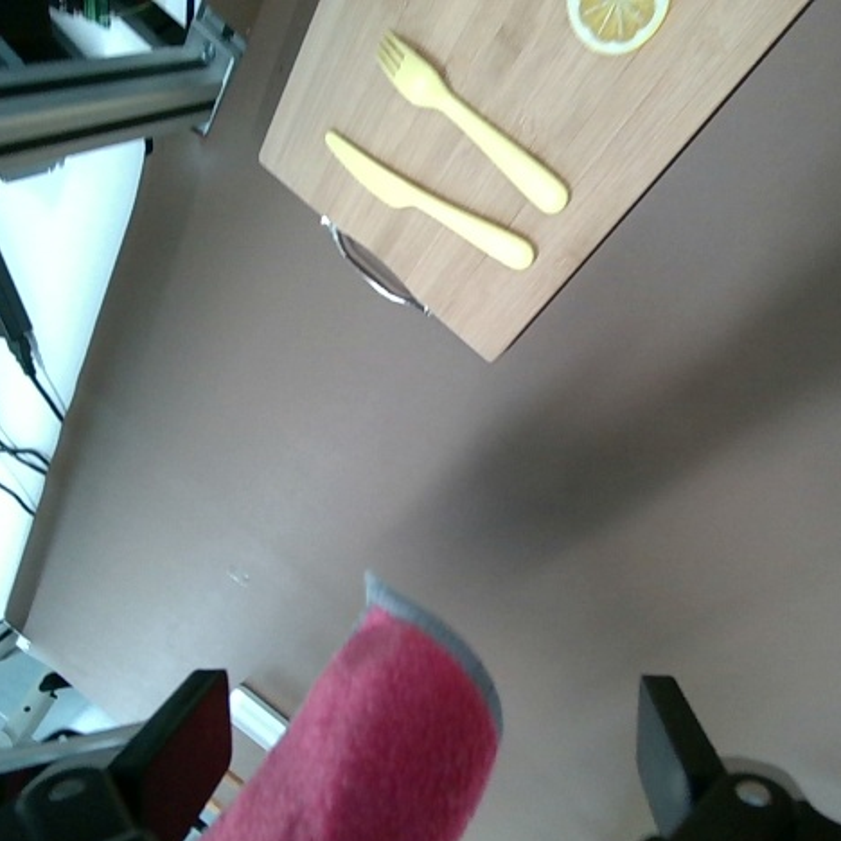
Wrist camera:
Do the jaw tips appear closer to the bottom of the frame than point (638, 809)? No.
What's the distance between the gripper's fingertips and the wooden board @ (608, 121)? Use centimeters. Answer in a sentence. The wooden board @ (608, 121) sits 37.1 centimeters from the gripper's fingertips.
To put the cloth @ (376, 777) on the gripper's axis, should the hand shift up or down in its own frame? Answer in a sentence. To aim directly at the cloth @ (376, 777), the end effector must shift, in its own frame, down.
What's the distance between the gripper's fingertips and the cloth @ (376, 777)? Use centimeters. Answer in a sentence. The cloth @ (376, 777) sits 5.1 centimeters from the gripper's fingertips.
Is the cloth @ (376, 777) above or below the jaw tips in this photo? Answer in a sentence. In the photo, the cloth @ (376, 777) is below the jaw tips.
